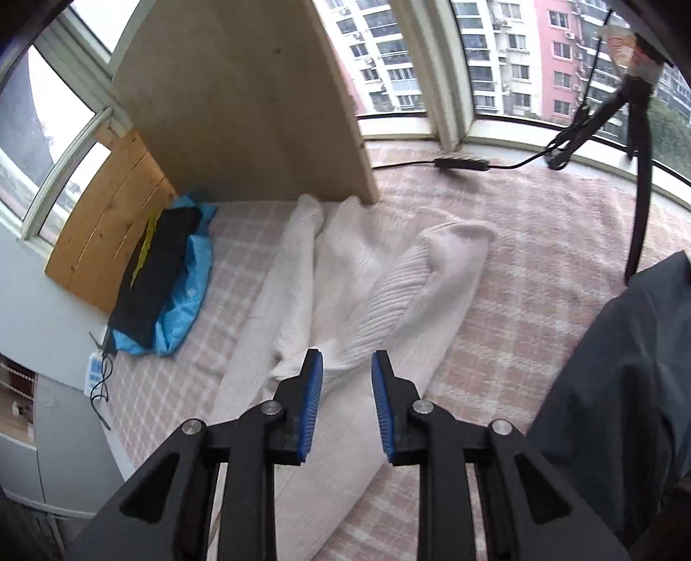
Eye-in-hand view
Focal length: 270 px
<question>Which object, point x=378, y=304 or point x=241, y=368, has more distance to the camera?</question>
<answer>Point x=241, y=368</answer>
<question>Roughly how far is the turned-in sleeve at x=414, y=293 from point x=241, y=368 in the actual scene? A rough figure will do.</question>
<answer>22 cm</answer>
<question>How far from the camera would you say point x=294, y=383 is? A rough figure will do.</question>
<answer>9 cm</answer>
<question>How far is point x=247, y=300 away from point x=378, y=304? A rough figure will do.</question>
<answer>19 cm</answer>
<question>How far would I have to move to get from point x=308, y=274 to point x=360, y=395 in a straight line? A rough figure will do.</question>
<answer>14 cm</answer>
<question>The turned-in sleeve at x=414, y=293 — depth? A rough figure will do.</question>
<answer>23 cm</answer>
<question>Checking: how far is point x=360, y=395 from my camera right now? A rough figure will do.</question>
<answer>23 cm</answer>
